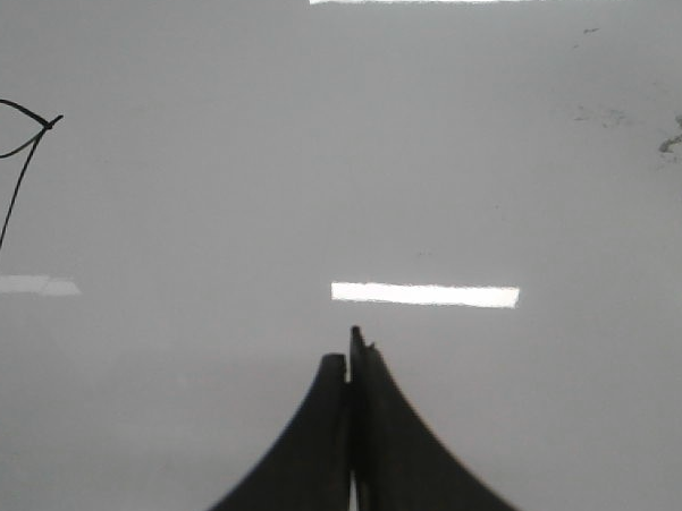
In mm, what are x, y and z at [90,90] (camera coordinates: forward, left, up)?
(361, 161, 107)

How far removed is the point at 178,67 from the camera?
35.9 cm

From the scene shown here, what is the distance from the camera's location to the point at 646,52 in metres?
0.34

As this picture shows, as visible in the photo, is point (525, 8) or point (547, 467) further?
point (525, 8)

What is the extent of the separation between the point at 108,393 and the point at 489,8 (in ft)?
1.09

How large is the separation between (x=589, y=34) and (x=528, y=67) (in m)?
0.04

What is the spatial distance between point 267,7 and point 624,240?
26.5 cm

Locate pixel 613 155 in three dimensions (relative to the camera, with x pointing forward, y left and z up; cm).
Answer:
(33.6, -16.3, 6.0)

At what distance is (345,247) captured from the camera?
339 mm

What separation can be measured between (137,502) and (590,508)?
0.25 meters

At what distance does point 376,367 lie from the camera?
0.343 feet

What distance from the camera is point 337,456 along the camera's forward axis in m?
0.08

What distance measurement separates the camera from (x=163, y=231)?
34.7 cm

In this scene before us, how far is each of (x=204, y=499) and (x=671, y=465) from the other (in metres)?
0.26

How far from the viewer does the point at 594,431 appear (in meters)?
0.32

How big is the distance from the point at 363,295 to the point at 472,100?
0.455 ft

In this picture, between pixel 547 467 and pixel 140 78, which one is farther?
pixel 140 78

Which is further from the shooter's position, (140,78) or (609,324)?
(140,78)

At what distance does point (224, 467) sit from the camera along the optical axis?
32.7 centimetres

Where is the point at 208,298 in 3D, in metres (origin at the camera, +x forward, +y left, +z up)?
(0.340, 0.080, -0.026)

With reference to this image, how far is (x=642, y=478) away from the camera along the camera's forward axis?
0.31 m
